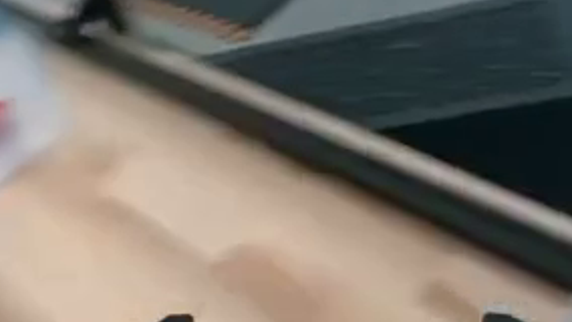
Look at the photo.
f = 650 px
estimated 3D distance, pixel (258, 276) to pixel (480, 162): 0.57 meters
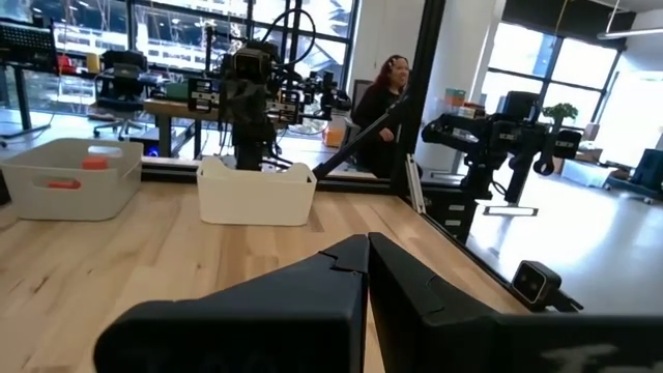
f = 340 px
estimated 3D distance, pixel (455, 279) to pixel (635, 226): 4.19 meters
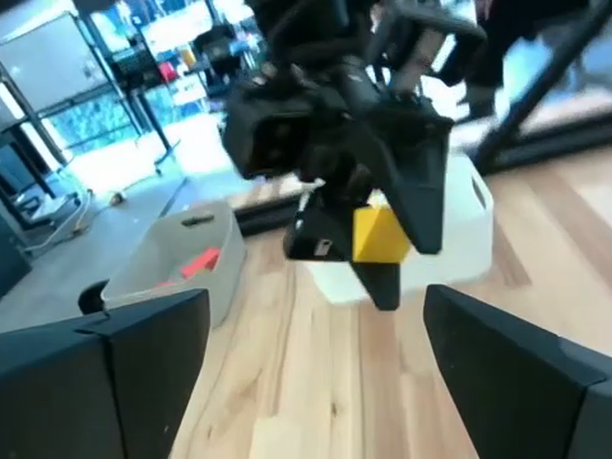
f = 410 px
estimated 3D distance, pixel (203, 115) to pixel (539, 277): 4.54 meters
